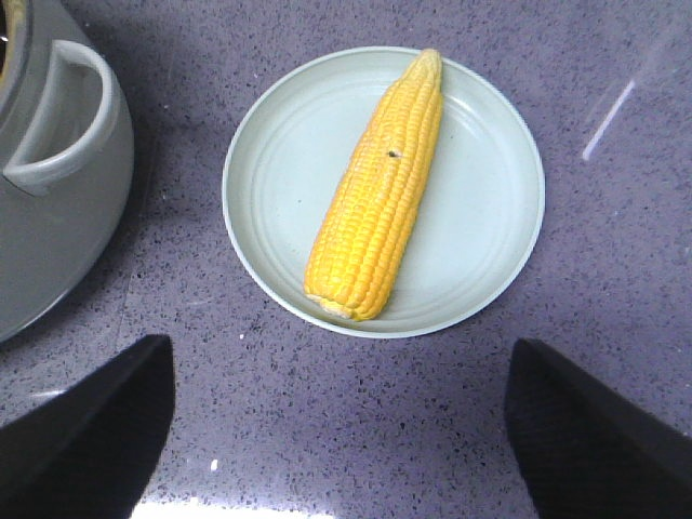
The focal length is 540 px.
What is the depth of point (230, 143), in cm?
37.5
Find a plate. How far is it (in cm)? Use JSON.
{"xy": [471, 242], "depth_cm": 33.5}
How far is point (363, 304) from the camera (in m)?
0.292
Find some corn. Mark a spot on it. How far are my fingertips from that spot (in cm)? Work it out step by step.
Where the fingertips would meet: at (347, 378), depth ~ 12.0 cm
Corn: at (351, 269), depth ~ 29.0 cm
Forward = object depth - fingertip depth = 29.0 - 12.0 = 17.0 cm
Right of the fingertips ~ 0.2 cm
Down from the fingertips ~ -1.6 cm
Distance = sqrt(forward**2 + right**2 + down**2) = sqrt(17.0**2 + 0.2**2 + (-1.6)**2) = 17.1 cm
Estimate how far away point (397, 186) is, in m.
0.305
